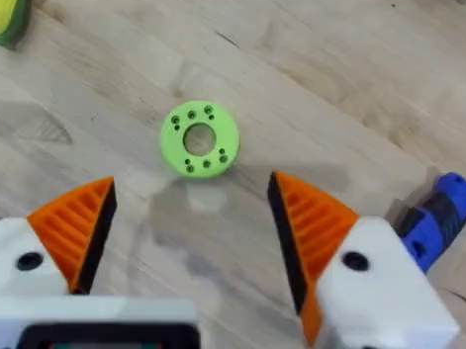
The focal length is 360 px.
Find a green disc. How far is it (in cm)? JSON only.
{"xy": [198, 139], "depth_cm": 42.4}
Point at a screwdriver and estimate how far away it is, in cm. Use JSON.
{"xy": [440, 216], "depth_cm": 37.3}
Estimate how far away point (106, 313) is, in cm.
10.1
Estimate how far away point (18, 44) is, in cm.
43.8
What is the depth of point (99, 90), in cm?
43.2
